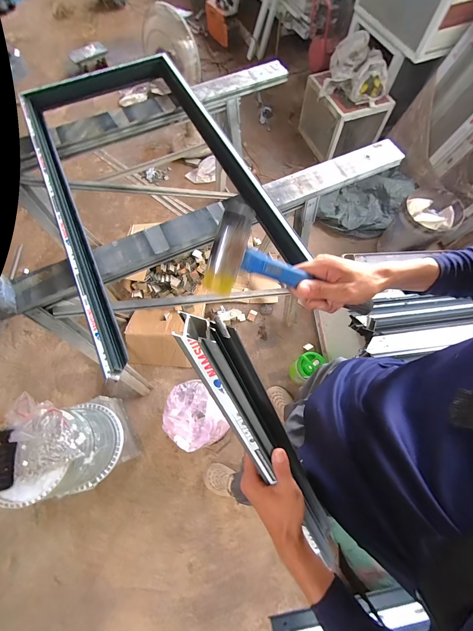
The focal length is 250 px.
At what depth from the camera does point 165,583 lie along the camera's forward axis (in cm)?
110.7

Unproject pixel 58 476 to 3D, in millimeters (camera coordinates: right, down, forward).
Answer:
(-506, 458, 722)

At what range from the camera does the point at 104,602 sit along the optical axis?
1.07 m

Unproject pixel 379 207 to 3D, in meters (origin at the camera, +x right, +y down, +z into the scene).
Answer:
(0.912, -0.693, 1.620)

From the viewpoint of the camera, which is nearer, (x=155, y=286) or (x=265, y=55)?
(x=155, y=286)

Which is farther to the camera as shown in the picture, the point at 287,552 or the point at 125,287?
the point at 125,287

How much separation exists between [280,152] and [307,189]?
1.27 m

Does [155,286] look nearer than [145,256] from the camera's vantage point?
No

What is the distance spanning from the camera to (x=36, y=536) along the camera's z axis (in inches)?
44.88

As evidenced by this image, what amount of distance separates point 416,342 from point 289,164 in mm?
1560

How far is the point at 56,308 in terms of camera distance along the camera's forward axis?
76.4cm

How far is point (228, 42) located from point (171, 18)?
0.99 m

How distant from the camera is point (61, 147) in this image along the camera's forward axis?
0.89 m

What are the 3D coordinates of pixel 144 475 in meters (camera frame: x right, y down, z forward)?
(-0.447, 0.782, 1.237)

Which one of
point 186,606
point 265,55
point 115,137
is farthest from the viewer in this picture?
point 265,55

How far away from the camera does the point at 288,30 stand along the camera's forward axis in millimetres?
1823

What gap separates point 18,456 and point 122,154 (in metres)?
1.98

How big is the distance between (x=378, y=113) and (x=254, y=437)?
1.97m

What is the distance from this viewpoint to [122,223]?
1.71 meters

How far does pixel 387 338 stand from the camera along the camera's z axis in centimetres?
86.5

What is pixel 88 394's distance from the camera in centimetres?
137.7

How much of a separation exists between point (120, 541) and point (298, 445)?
1.17 m

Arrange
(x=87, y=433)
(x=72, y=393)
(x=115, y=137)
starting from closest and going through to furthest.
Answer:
1. (x=87, y=433)
2. (x=115, y=137)
3. (x=72, y=393)
